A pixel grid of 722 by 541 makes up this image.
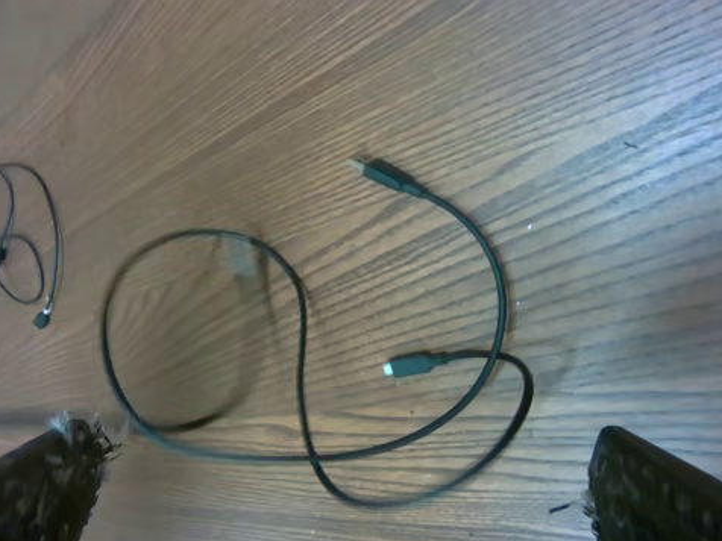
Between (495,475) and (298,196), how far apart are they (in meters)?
0.209

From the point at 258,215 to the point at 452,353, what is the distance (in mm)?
170

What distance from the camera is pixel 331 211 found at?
0.317 metres

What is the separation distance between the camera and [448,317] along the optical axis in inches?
10.95

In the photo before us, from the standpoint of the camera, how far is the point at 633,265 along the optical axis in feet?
0.740

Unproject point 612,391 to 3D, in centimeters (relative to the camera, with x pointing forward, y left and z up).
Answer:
(23.4, -11.9, -5.8)

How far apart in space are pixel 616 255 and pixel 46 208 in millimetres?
557

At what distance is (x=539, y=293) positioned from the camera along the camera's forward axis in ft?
0.819

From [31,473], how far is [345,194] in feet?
0.834

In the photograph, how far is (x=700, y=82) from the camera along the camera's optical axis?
0.207 m

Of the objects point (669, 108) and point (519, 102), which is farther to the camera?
point (519, 102)

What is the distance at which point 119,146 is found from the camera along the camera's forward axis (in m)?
0.445

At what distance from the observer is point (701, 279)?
0.694ft

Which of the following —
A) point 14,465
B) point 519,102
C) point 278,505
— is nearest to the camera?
point 14,465

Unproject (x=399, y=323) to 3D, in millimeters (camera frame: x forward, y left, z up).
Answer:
(295, -23, -32)

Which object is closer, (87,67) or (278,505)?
(278,505)

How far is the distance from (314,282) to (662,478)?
0.874 feet

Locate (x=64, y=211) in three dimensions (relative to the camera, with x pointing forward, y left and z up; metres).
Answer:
(0.511, 0.313, 0.062)

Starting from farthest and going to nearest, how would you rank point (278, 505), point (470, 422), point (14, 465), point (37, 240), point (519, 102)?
1. point (37, 240)
2. point (278, 505)
3. point (470, 422)
4. point (519, 102)
5. point (14, 465)

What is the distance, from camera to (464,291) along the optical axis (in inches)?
10.68

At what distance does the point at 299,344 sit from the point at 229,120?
0.173m

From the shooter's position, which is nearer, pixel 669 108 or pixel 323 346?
pixel 669 108

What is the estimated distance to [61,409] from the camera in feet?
1.794
